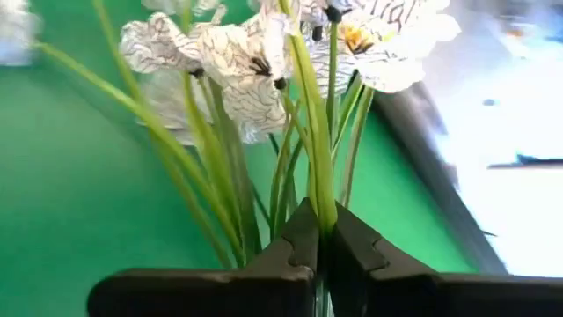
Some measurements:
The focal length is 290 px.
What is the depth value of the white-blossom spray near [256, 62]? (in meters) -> Estimated at 0.100 m.
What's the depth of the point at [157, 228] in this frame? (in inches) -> Roughly 4.8 in.
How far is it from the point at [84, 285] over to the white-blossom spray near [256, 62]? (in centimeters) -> Roughly 10.6 cm in a straight line.
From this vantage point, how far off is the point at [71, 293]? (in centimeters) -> 10.6 cm.
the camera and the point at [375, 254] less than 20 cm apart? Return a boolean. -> true
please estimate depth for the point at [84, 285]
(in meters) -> 0.108 m.
